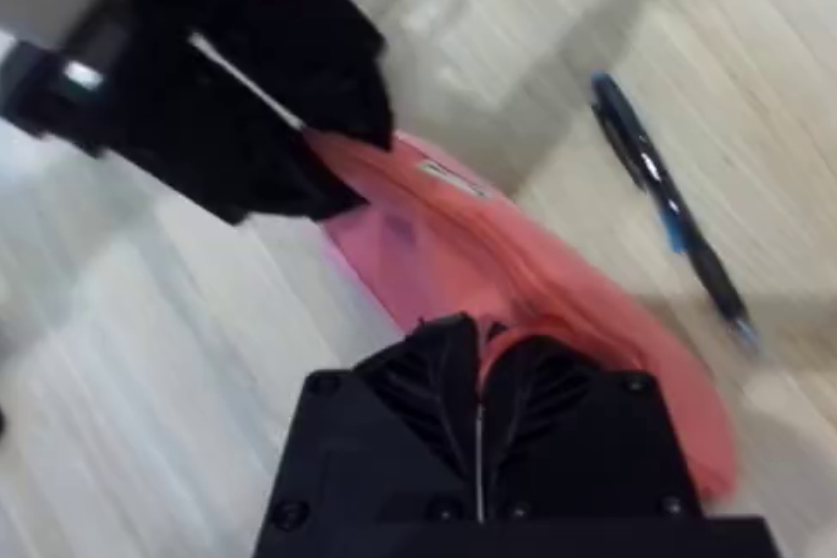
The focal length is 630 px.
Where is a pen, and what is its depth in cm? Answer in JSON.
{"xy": [626, 134], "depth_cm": 29.7}
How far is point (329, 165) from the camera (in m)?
0.247
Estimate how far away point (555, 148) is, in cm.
31.1
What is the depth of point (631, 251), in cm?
30.3
